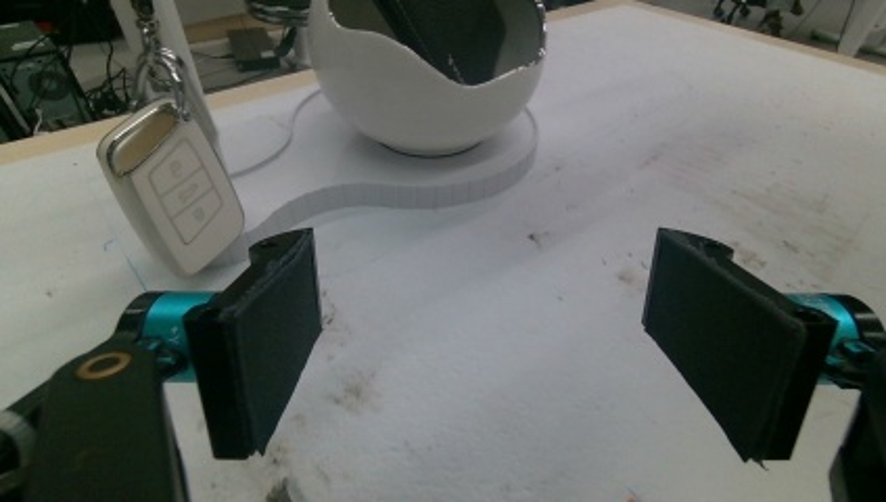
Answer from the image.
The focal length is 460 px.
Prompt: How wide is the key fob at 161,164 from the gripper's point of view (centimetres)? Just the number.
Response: 4.3

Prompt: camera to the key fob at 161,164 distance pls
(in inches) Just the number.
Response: 7.0

